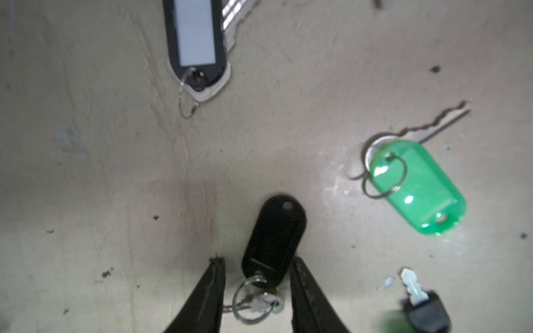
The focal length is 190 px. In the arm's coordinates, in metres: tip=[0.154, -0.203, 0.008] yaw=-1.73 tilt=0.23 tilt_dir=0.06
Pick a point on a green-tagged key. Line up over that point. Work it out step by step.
Green-tagged key: at (409, 179)
Going straight down, the gripper lands at: (258, 267)
Error right in the image: about 0.062 m
Error up in the image: about 0.047 m
Image right, in the arm's axes = (cos(yaw), sin(yaw)) = (cos(-1.73), sin(-1.73)) = (-0.159, -0.987)
Image up, in the arm's axes = (-sin(yaw), cos(yaw)) = (0.987, -0.159)
Move = error right * image right + error up * image up = 0.062 * (-0.159, -0.987) + 0.047 * (0.987, -0.159) = (0.037, -0.069) m
Goal = tip + move = (0.154, -0.203) + (0.037, -0.069) = (0.191, -0.272) m
Length of the move = sqrt(0.037^2 + (-0.069)^2) = 0.078 m
Lined up before the move (within 0.02 m)? 0.078 >= 0.02, so no
